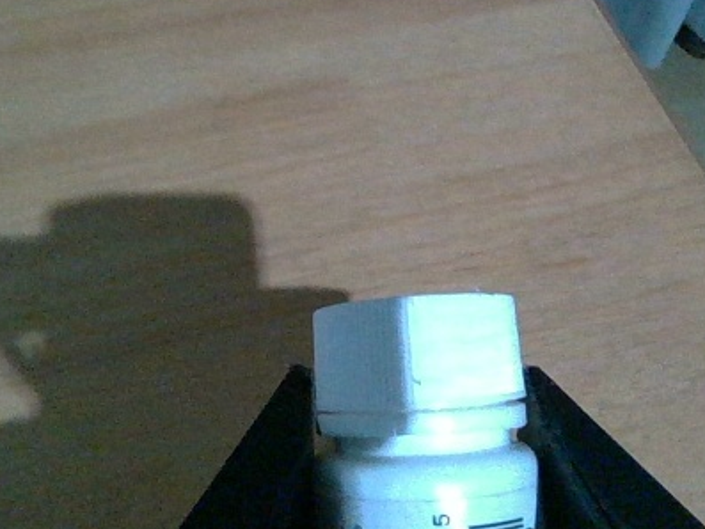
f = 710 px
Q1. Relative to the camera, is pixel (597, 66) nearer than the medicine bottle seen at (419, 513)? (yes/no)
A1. no

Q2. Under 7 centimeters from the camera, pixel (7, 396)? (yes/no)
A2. no

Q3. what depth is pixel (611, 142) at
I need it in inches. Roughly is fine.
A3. approximately 8 inches

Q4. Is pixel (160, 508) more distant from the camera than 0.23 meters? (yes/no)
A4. no

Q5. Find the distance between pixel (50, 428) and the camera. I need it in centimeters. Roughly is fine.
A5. approximately 15 centimeters

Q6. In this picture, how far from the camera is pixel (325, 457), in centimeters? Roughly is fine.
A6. approximately 8 centimeters

